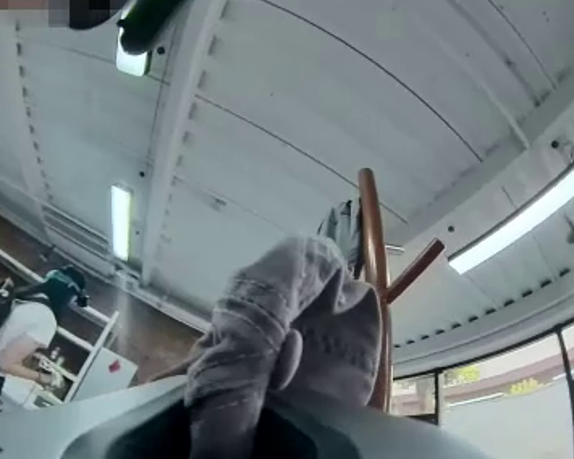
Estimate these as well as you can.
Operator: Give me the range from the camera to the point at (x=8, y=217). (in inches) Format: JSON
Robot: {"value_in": 98.1}
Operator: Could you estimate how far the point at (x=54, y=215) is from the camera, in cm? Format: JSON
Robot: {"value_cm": 251.3}
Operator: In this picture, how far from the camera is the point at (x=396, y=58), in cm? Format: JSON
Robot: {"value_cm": 121.3}
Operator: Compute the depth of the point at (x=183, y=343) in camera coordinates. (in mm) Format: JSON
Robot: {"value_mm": 3482}
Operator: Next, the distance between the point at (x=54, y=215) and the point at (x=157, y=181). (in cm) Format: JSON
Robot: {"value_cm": 231.6}
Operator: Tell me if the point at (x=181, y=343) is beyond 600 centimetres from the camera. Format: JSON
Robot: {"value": false}
